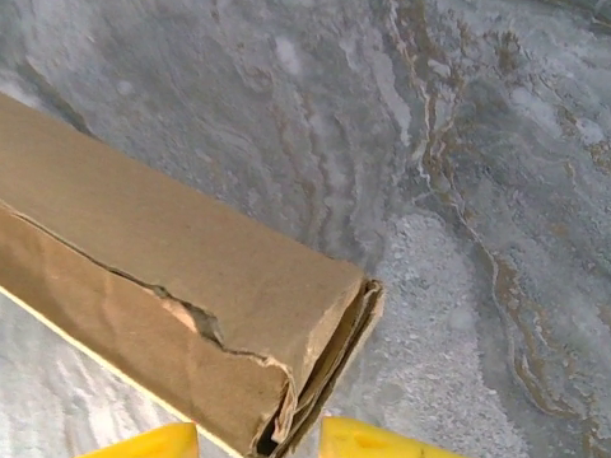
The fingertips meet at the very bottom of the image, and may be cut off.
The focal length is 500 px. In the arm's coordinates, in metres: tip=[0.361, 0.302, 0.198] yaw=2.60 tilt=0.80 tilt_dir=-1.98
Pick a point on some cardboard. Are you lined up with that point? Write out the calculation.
Cardboard: at (228, 319)
Where the gripper would land if it went straight down: (273, 442)
Error right in the image ≈ -0.004 m
Error up in the image ≈ 0.022 m
Image right, in the arm's axes = (cos(yaw), sin(yaw)) = (cos(2.60), sin(2.60)) = (-0.857, 0.516)
Image up, in the arm's axes = (-sin(yaw), cos(yaw)) = (-0.516, -0.857)
Move = error right * image right + error up * image up = -0.004 * (-0.857, 0.516) + 0.022 * (-0.516, -0.857) = (-0.008, -0.021) m
New position = tip + move = (0.361, 0.302) + (-0.008, -0.021) = (0.353, 0.281) m
Length of the move = sqrt((-0.008)^2 + (-0.021)^2) = 0.022 m
Lined up (within 0.02 m)? 0.022 >= 0.02, so no
